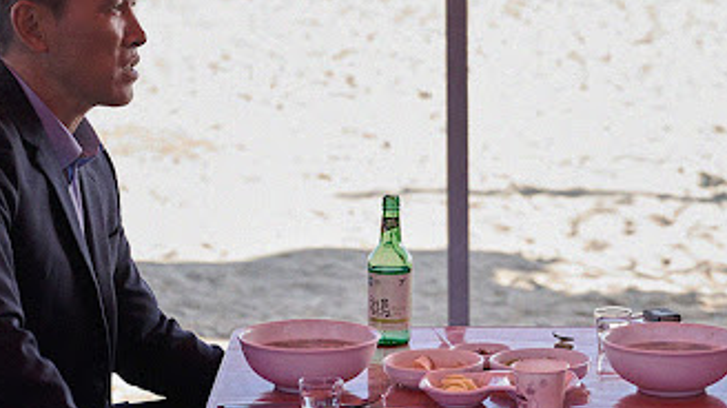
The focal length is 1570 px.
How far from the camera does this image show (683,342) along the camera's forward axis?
7.56 ft

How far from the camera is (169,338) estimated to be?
267cm

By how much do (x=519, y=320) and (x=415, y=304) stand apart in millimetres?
853

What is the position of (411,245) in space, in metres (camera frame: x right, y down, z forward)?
(0.26, 0.22, 8.52)

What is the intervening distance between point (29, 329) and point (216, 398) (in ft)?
0.97

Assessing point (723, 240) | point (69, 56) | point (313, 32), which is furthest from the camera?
point (313, 32)

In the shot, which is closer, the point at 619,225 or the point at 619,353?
the point at 619,353

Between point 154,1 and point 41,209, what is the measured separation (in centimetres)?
1435

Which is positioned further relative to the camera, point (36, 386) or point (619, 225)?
point (619, 225)

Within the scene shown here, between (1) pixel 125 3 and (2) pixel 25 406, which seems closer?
(2) pixel 25 406

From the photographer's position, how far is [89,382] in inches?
93.6

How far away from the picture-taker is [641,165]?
1068 centimetres

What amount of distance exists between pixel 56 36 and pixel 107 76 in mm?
96

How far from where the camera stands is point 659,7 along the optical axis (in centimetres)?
1643

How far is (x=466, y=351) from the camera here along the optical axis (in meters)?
2.37

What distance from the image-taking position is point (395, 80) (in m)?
13.6

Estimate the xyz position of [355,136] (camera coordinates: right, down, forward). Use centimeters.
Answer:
(-6, -50, 1169)

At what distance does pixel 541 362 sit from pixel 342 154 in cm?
896

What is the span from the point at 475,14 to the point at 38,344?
13801 millimetres

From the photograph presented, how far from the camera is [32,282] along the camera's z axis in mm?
2271

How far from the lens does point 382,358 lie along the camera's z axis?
8.26 ft

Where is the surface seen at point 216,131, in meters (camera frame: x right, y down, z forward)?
(-1.09, -0.53, 11.76)

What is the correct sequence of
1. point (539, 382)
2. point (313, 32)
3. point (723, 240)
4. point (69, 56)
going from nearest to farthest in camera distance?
point (539, 382), point (69, 56), point (723, 240), point (313, 32)
